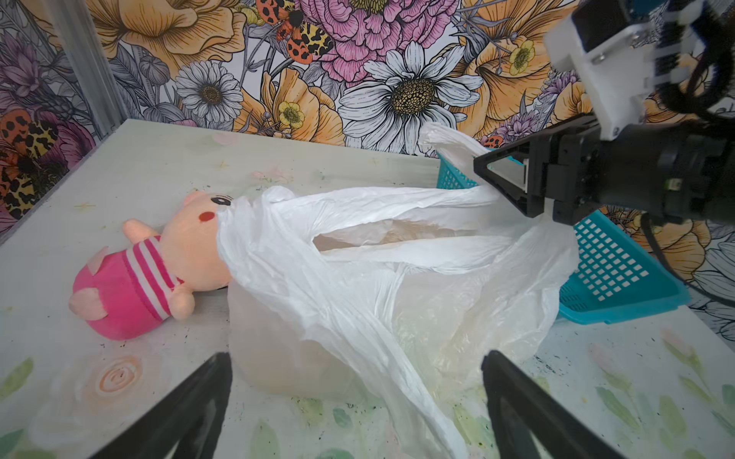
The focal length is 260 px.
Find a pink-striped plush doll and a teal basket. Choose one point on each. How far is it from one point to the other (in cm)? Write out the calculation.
Pink-striped plush doll: at (131, 278), depth: about 24.5 cm
Teal basket: at (620, 278), depth: about 43.2 cm
Difference in the image plane: about 65.7 cm
Depth difference = 43.2 - 24.5 = 18.7 cm
Straight-line distance = sqrt(difference in the image plane^2 + depth difference^2) = sqrt(65.7^2 + 18.7^2) = 68.3 cm
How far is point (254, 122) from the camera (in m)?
0.597
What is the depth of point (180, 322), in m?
0.287
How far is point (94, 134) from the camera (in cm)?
49.3
